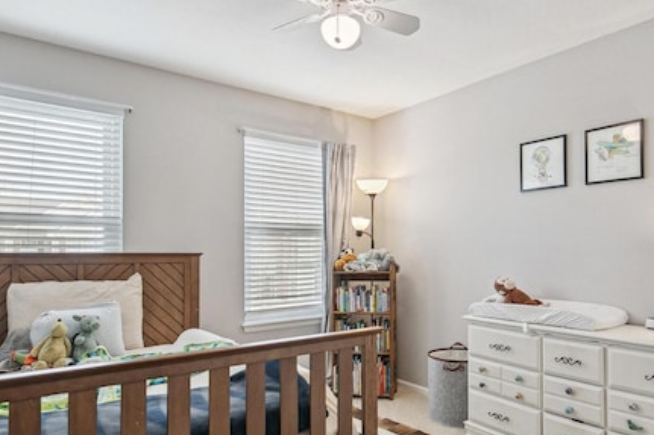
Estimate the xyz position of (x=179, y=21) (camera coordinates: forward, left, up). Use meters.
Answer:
(2.90, 0.82, 1.12)

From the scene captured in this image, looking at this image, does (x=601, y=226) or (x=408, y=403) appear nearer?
(x=601, y=226)

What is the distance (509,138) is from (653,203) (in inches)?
44.9

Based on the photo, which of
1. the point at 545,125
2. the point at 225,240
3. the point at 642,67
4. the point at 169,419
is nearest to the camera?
the point at 169,419

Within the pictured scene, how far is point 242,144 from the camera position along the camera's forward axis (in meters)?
3.96

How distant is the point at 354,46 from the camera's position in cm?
232

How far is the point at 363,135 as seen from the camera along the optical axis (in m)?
4.66

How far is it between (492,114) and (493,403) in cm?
210

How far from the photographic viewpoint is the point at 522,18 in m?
2.61

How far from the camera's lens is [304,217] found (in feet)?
13.9

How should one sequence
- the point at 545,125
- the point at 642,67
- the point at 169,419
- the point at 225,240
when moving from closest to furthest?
the point at 169,419, the point at 642,67, the point at 545,125, the point at 225,240

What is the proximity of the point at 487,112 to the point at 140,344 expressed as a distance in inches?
115

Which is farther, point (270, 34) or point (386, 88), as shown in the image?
point (386, 88)

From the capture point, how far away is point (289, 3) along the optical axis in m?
2.64

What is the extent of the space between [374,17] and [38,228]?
241cm

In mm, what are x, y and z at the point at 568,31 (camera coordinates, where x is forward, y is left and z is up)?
(2724, -1465, 1129)

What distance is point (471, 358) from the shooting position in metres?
2.93

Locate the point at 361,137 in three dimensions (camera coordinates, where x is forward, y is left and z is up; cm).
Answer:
(465, -37, 78)

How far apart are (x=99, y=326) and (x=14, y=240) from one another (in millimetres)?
921

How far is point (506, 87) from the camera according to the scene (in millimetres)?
3386

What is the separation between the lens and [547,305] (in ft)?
8.85

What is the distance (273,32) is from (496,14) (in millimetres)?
1325
